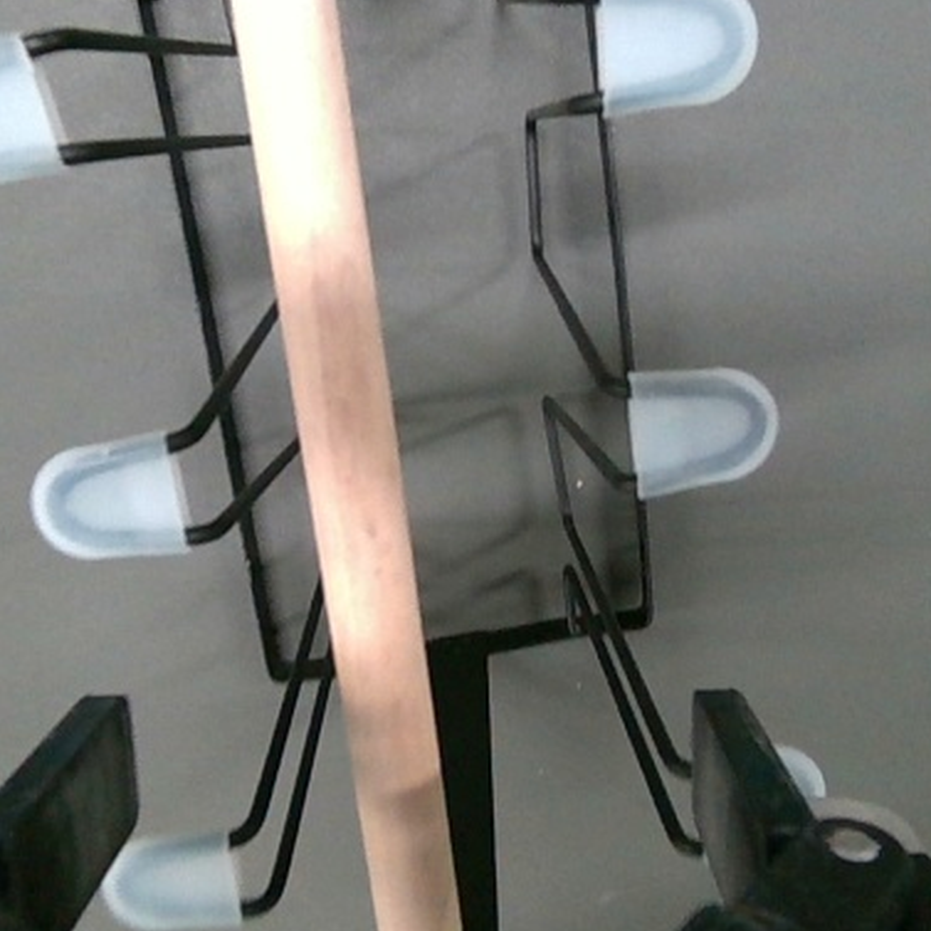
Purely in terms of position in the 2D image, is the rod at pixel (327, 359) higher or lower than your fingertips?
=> higher
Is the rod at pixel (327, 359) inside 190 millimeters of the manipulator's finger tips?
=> yes
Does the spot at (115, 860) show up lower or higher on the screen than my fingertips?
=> lower
